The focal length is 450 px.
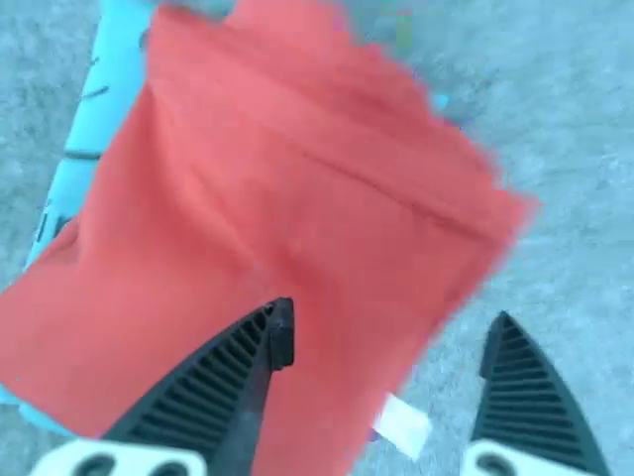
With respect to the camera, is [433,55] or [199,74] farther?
[433,55]

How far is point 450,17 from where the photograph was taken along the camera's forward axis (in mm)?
262

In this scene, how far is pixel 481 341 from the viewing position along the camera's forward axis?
27.5 centimetres

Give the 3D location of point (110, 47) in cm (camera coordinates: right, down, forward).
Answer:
(-8.6, -7.6, 17.8)

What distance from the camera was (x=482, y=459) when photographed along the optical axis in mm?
74

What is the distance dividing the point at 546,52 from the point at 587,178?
8.5 cm

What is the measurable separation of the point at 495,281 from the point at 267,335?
20.1 centimetres

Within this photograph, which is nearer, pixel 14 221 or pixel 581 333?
pixel 14 221

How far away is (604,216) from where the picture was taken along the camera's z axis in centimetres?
29.7

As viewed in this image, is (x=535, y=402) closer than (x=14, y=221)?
Yes

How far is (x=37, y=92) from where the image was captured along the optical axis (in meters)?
0.207

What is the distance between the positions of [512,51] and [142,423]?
11.20 inches

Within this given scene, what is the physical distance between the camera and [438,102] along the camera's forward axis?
0.262 meters

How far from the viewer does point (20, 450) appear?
8.23 inches

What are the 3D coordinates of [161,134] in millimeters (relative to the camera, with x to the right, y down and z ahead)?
(-66, -41, 178)

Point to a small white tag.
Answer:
[401,427]

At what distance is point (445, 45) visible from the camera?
0.262m

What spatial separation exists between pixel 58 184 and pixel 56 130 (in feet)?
0.156
